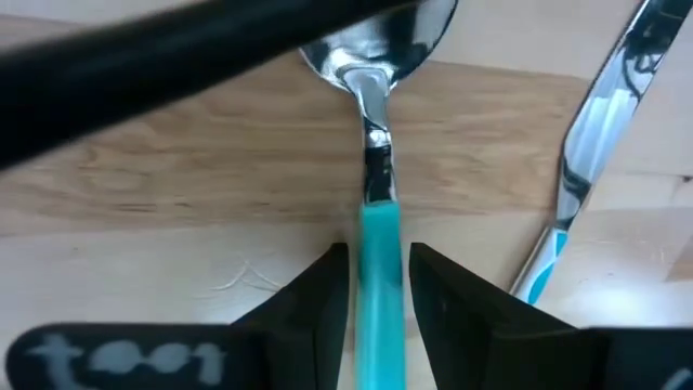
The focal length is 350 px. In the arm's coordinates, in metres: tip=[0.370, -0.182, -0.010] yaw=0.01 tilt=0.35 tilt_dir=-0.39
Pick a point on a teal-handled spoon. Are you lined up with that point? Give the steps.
Teal-handled spoon: pixel (376, 249)
Going straight down, the gripper lands at: (381, 259)
Error right in the image: about -0.003 m
Error up in the image: about 0.007 m
Image right, in the arm's axes = (cos(yaw), sin(yaw)) = (cos(0.01), sin(0.01)) = (1.000, 0.010)
Image up, in the arm's axes = (-sin(yaw), cos(yaw)) = (-0.010, 1.000)
Move = error right * image right + error up * image up = -0.003 * (1.000, 0.010) + 0.007 * (-0.010, 1.000) = (-0.003, 0.007) m
New position = tip + move = (0.370, -0.182) + (-0.003, 0.007) = (0.367, -0.175) m
Length of the move = sqrt((-0.003)^2 + 0.007^2) = 0.008 m
Lined up (within 0.02 m)? 0.008 < 0.02, so yes
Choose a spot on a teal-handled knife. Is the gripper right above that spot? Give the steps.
Teal-handled knife: pixel (590, 153)
Going straight down, the gripper lands at: (381, 259)
Error right in the image: about 0.076 m
Error up in the image: about 0.026 m
Image right, in the arm's axes = (cos(yaw), sin(yaw)) = (cos(0.01), sin(0.01)) = (1.000, 0.010)
Image up, in the arm's axes = (-sin(yaw), cos(yaw)) = (-0.010, 1.000)
Move = error right * image right + error up * image up = 0.076 * (1.000, 0.010) + 0.026 * (-0.010, 1.000) = (0.076, 0.027) m
New position = tip + move = (0.370, -0.182) + (0.076, 0.027) = (0.446, -0.155) m
Length of the move = sqrt(0.076^2 + 0.027^2) = 0.081 m
Lined up (within 0.02 m)? 0.081 >= 0.02, so no
